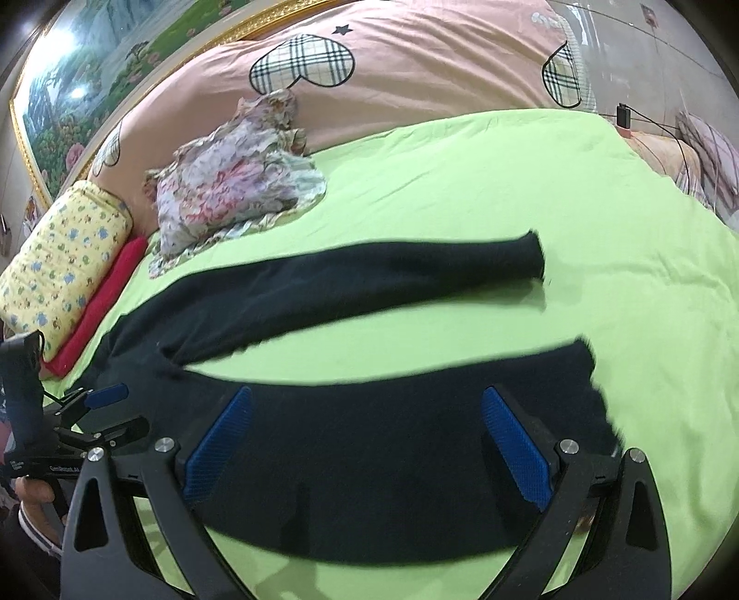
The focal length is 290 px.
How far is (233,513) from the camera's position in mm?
131

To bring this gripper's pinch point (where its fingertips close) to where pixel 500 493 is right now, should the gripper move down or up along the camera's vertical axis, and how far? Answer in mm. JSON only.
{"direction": "down", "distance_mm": 54}

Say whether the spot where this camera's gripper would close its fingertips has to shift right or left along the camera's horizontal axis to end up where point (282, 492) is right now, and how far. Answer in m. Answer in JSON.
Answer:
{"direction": "left", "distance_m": 0.051}

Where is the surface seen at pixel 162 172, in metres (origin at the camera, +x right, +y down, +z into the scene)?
(-0.492, -0.318, 0.497)

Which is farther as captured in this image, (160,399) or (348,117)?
(348,117)

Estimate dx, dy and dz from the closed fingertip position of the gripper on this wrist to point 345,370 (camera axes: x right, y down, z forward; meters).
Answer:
(-0.017, 0.011, 0.074)

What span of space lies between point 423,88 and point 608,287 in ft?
1.62

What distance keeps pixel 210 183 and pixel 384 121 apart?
35.9 centimetres

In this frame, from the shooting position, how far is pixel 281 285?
0.30 meters

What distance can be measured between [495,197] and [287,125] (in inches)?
16.27

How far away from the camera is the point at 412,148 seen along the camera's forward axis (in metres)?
0.45

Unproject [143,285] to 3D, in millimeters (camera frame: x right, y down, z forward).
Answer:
(-519, -45, 510)

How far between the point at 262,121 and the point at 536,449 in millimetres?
591

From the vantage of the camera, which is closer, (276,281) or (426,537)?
(426,537)

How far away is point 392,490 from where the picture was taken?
0.402ft

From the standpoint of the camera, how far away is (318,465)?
144mm

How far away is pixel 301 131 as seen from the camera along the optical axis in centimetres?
46.7

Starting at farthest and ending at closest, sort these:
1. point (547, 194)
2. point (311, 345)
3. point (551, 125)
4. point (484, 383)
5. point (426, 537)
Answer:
point (551, 125) → point (547, 194) → point (311, 345) → point (484, 383) → point (426, 537)

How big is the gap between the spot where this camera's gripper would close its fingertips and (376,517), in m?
0.07

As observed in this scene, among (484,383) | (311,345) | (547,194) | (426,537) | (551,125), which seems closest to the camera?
(426,537)

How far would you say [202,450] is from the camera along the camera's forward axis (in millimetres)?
67

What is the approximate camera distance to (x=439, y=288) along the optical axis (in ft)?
0.69

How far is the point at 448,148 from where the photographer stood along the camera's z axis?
41.0 centimetres

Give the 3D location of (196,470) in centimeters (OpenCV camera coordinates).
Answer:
(-4.9, 4.8, 6.2)

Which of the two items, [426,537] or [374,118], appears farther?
[374,118]

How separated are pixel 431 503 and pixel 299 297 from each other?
7.88 inches

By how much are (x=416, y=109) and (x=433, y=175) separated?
0.21m
